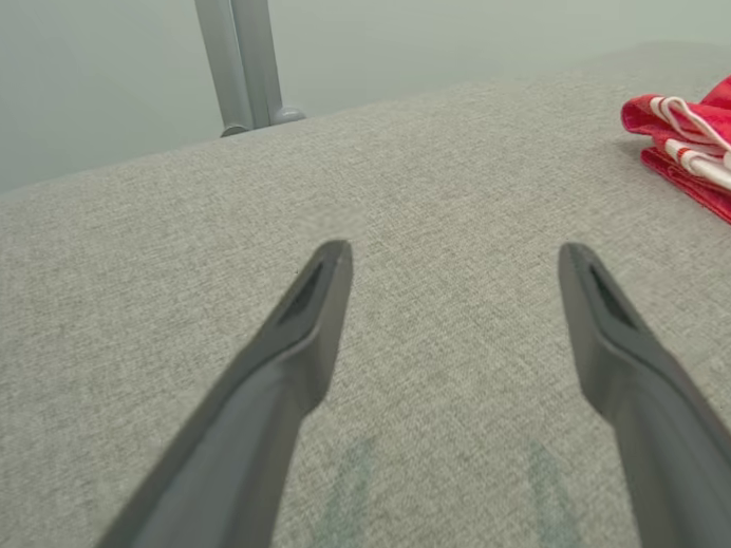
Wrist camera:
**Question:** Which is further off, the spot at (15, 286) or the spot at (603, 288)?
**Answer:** The spot at (15, 286)

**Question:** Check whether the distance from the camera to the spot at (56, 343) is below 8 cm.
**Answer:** No

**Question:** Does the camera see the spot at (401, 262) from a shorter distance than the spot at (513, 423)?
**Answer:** No

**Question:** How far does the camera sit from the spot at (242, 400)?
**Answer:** 7.3 cm

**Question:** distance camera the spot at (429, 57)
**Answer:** 66.8 cm

